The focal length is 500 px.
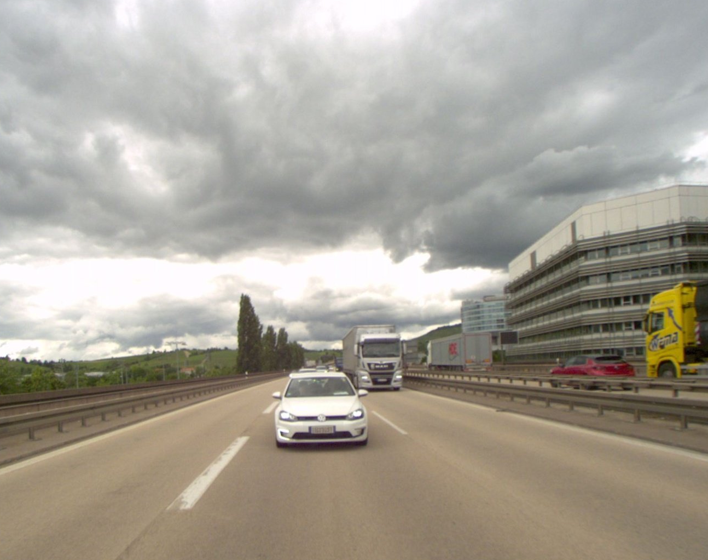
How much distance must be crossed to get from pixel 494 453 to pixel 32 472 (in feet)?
27.1

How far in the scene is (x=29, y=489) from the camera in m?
6.36

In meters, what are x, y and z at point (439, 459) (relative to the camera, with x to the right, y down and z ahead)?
(1.46, 3.15, 8.58)

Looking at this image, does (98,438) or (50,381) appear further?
(50,381)

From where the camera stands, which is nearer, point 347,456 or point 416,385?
point 347,456

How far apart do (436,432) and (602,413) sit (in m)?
3.91

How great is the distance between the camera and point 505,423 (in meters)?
13.3

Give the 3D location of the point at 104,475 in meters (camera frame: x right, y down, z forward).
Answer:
(-4.11, 3.15, 7.31)

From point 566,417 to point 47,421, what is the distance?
42.5 ft

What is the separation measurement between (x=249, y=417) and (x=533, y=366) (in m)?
40.1

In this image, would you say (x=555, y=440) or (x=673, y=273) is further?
(x=673, y=273)

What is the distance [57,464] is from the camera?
8116mm

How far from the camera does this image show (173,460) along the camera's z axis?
858 cm

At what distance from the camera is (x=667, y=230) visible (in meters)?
88.3

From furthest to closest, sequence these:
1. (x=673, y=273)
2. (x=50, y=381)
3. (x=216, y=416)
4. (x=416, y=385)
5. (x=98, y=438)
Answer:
(x=673, y=273) > (x=50, y=381) > (x=416, y=385) > (x=216, y=416) > (x=98, y=438)

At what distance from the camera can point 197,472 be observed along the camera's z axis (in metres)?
7.58

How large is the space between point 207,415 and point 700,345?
700 inches

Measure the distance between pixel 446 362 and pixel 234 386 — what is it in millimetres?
24732

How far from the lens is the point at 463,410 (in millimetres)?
17150

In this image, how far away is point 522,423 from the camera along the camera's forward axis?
1334 centimetres

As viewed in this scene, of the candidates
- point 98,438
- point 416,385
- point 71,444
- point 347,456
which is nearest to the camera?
point 347,456

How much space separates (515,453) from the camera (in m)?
9.05

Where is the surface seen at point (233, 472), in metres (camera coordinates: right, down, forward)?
(-1.98, 3.10, 7.53)
